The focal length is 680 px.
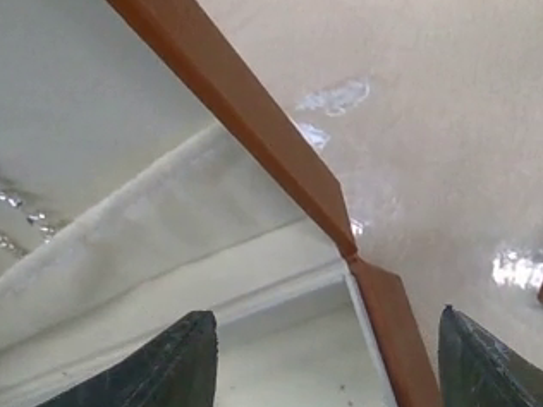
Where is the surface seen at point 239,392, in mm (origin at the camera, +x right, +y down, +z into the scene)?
(-13, 77, 274)

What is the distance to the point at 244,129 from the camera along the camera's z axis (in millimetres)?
154

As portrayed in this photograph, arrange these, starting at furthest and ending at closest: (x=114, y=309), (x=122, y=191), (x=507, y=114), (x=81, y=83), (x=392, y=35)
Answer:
1. (x=392, y=35)
2. (x=507, y=114)
3. (x=114, y=309)
4. (x=122, y=191)
5. (x=81, y=83)

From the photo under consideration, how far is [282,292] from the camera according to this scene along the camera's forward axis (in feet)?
0.693

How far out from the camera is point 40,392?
0.779ft

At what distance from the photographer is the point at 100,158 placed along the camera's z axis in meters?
0.179

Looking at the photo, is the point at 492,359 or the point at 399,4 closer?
the point at 492,359

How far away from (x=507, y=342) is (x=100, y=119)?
162mm

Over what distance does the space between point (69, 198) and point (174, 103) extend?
0.149 ft

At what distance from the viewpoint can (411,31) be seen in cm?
27.9

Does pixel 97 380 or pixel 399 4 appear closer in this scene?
pixel 97 380

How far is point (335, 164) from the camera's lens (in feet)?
0.914

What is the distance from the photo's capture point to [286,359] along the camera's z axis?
26.9 centimetres

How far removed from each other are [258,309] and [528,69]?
14.1cm

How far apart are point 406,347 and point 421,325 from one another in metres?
0.038

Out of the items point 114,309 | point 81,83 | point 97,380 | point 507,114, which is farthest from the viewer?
point 507,114

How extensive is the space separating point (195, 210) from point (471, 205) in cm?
11.3

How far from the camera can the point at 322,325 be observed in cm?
26.4

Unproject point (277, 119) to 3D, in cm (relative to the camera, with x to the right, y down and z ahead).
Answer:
(0.2, -2.2, 18.1)

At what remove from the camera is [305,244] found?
21.3 cm

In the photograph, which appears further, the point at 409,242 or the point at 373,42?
the point at 373,42

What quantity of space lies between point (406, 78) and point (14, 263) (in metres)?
0.163

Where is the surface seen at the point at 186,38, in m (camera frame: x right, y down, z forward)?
(-0.017, -0.032, 0.137)
